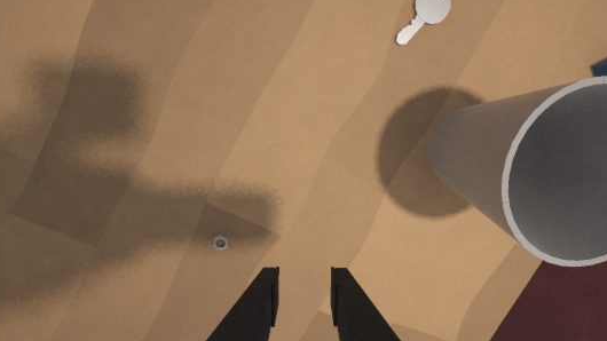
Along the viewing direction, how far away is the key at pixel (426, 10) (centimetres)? Approximately 19.9 cm.
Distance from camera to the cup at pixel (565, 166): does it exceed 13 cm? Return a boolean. true
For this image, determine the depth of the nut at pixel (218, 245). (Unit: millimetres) I'd estimate 224 mm.
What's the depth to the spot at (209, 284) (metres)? 0.233 m.
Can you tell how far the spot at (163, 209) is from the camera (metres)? The spot at (163, 209) sits about 0.220 m away.
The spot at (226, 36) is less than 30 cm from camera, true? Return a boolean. true
